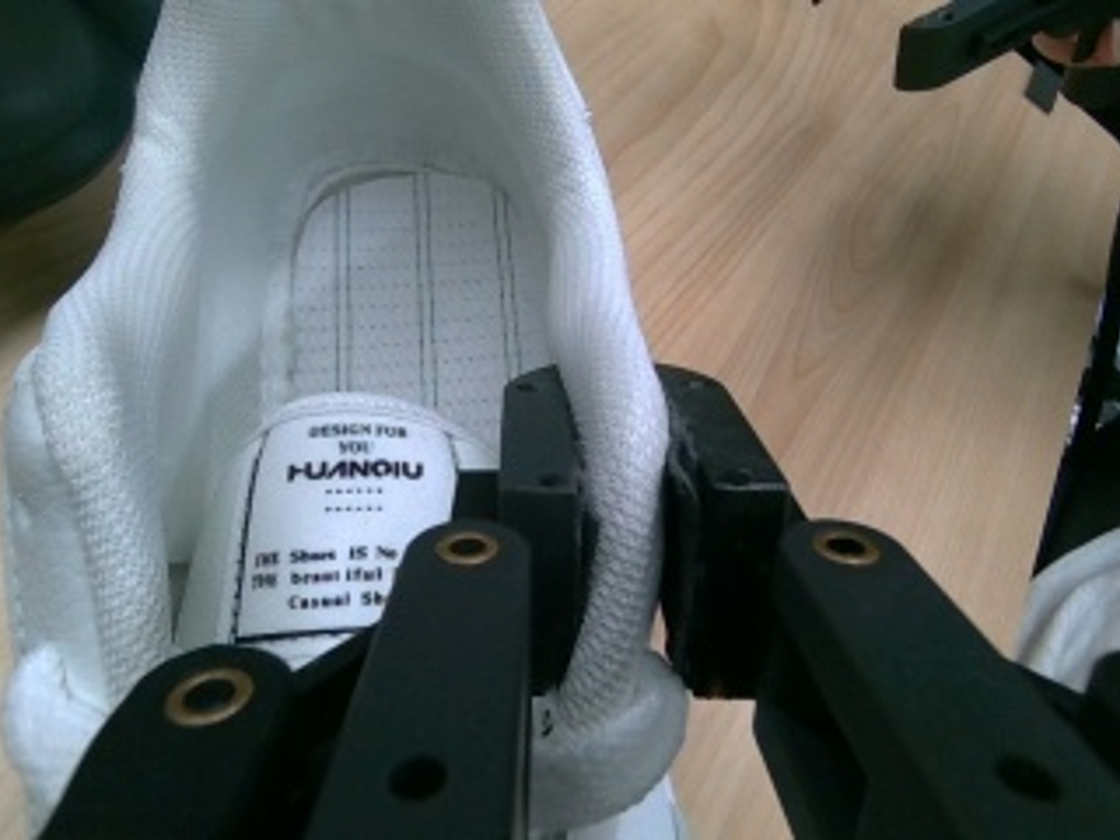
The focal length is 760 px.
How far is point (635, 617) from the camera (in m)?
0.084
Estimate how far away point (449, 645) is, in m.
0.061
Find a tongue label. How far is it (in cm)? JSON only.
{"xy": [355, 477], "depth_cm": 10.0}
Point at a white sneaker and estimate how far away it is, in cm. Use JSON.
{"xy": [365, 253], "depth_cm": 16.2}
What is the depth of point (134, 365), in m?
0.095
